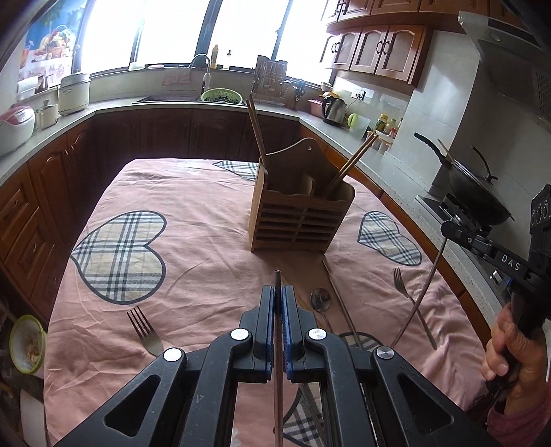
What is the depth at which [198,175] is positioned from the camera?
1.823 ft

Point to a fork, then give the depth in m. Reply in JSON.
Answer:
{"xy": [403, 288], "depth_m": 0.399}

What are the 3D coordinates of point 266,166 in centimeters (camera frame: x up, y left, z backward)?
(8.9, 1.4, -33.3)

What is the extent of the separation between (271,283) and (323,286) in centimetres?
9.3

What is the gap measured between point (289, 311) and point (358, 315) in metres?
0.290

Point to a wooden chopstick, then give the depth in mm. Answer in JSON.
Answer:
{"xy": [330, 277], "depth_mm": 379}

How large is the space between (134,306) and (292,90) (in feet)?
6.652

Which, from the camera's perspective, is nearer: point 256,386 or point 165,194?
point 256,386

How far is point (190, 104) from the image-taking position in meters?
1.189

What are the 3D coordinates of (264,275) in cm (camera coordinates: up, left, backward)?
(-8.5, 1.9, -35.3)

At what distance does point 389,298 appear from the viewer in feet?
1.209

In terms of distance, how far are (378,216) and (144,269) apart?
2.008 feet

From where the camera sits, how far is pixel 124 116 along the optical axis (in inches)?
42.12

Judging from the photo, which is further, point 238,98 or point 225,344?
point 238,98

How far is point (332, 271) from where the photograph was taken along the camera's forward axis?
398mm

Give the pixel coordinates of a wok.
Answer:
(475,200)

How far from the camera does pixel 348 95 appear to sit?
1.687 m

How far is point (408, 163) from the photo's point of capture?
38.21 inches

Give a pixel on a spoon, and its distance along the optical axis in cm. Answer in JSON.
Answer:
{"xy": [321, 299], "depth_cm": 32.5}

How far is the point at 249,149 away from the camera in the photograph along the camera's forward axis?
1.508 m

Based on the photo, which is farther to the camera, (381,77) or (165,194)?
(381,77)

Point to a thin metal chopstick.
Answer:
[277, 277]

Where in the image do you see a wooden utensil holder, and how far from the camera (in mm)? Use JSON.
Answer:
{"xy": [299, 210], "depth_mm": 355}
